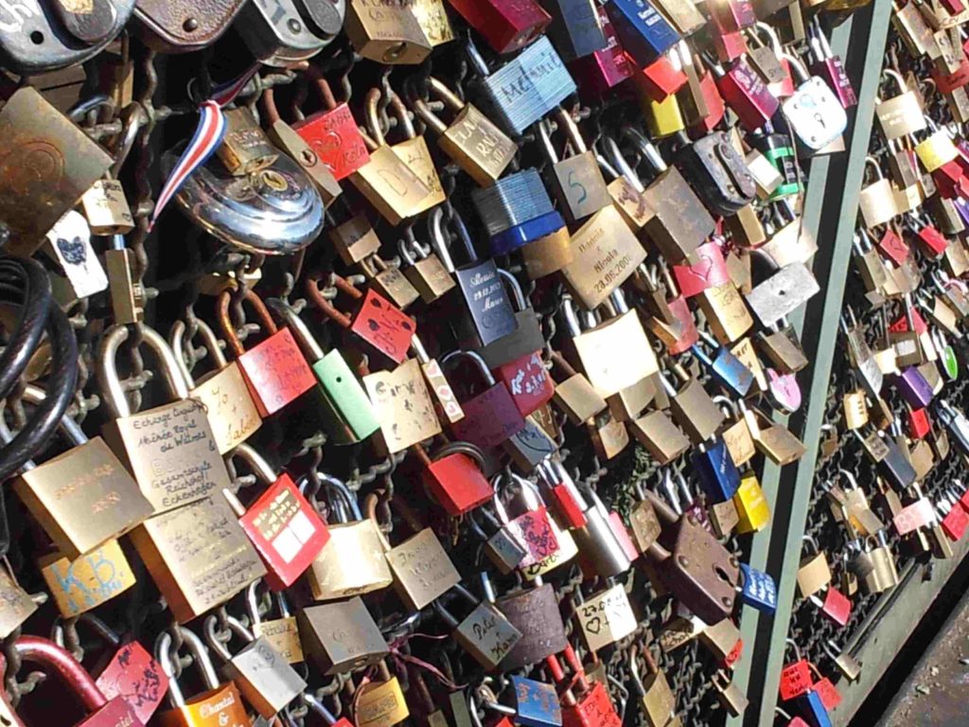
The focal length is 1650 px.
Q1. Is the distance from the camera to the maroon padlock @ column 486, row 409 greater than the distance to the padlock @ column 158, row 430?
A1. Yes.

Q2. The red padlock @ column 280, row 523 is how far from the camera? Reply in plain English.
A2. About 0.823 m.

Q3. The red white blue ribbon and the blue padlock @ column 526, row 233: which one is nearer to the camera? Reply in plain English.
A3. The red white blue ribbon, by the look of it.

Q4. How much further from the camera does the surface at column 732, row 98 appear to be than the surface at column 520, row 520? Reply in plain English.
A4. Roughly 0.167 m.

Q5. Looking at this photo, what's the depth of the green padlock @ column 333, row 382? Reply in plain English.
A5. Close to 0.854 m.

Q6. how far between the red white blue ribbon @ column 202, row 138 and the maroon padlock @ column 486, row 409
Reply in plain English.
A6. I get 0.273 m.

